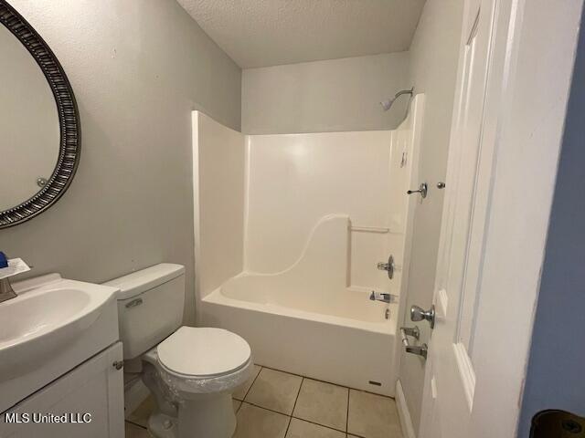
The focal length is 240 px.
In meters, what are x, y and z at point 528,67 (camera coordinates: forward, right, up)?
(0.25, 0.25, 0.16)

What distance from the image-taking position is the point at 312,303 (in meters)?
2.10

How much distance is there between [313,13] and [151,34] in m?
0.96

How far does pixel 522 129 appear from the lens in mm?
257

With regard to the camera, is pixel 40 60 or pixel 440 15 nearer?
pixel 40 60

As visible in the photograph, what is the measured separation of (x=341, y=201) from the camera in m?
2.09

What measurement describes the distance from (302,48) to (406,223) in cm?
154

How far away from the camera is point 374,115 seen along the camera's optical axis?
1995mm

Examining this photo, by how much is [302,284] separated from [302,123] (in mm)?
1447

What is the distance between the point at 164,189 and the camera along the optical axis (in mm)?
1419

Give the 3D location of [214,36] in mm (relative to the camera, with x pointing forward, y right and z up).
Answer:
(1741, -570, 1330)

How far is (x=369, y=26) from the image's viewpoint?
1589 millimetres

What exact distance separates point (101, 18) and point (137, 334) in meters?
1.42

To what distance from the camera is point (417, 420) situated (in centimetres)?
107

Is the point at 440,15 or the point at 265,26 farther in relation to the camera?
the point at 265,26

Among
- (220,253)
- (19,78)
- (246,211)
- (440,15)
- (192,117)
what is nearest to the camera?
(19,78)

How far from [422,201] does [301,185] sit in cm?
113

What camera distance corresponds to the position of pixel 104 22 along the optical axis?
106cm

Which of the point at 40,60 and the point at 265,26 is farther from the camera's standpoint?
the point at 265,26

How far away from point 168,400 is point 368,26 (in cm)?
252

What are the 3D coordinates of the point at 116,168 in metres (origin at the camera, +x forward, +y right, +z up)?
(1.14, -0.84, 0.24)

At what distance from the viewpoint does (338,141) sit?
6.70 feet

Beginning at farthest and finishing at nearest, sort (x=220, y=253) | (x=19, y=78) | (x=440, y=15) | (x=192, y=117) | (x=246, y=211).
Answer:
(x=246, y=211), (x=220, y=253), (x=192, y=117), (x=440, y=15), (x=19, y=78)
